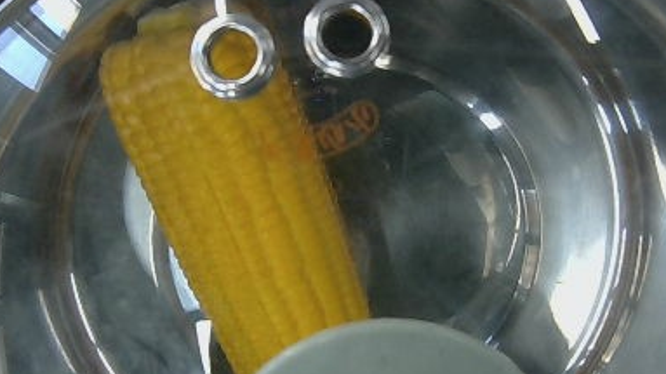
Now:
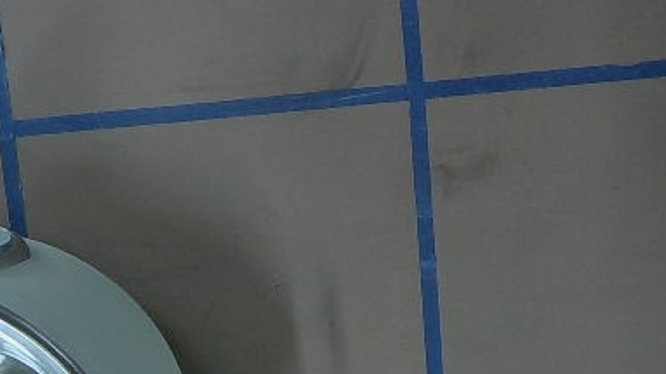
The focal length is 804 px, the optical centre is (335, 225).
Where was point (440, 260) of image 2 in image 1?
out of view
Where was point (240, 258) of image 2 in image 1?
out of view
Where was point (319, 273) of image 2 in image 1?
out of view
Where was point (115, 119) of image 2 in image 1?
out of view
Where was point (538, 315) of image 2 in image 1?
out of view
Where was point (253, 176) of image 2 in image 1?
out of view
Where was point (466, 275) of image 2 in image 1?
out of view
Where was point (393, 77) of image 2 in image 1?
out of view
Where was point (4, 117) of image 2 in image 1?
out of view
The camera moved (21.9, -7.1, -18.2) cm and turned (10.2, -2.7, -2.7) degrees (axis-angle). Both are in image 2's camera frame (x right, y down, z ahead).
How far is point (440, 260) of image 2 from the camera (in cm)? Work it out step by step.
Same point in image 1: out of view, so can't triangulate
Depth by eye ≈ 48.2 cm
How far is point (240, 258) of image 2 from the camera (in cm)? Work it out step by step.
Same point in image 1: out of view, so can't triangulate
Depth by eye ≈ 48.3 cm
